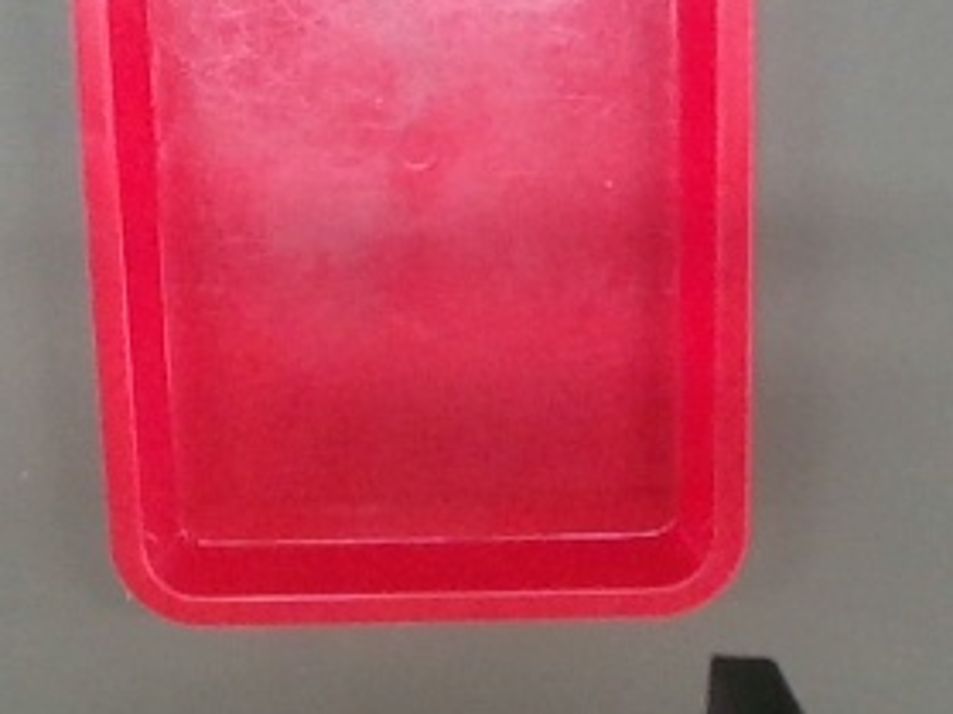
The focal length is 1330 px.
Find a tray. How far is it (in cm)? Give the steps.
Pixel: (415, 52)
Endpoints: (90, 222), (749, 199)
Span in the image = √((749 − 90)² + (222 − 199)²) = 659 px
Real span ≈ 26.3 cm
Depth = focal length × real span ÷ span in the image = 1330 × 26.3 ÷ 659 = 53.1 cm
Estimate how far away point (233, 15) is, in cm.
54.2
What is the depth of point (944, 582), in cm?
57.5
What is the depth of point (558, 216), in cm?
55.2
